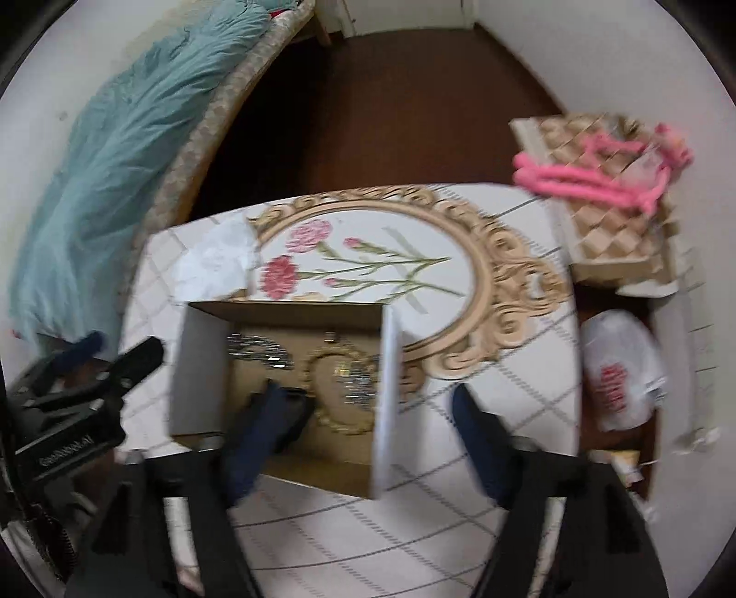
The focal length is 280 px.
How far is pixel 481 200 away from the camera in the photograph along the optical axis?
0.251 meters

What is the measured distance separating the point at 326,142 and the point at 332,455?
1059 millimetres

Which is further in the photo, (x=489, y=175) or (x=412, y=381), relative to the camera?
(x=489, y=175)

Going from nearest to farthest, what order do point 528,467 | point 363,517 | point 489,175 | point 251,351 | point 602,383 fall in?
point 528,467, point 363,517, point 251,351, point 602,383, point 489,175

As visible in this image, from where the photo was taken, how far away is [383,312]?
0.608 ft

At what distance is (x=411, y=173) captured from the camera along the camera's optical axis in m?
0.818

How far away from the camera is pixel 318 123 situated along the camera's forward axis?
0.986 meters

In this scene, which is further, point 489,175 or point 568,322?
point 489,175

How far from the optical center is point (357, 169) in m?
0.865

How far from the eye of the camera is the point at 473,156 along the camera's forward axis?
0.793 metres

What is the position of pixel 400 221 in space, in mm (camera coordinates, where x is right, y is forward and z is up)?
(34, 262, 88)

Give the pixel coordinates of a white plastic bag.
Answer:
(621,368)

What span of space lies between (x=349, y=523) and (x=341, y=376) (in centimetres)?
13.5

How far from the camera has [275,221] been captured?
0.973 ft

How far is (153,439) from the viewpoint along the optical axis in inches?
10.19

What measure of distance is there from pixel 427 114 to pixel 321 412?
1.113 meters

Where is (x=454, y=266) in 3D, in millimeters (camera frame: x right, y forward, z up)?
(78, 240, 41)

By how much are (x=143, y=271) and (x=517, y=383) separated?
505 millimetres
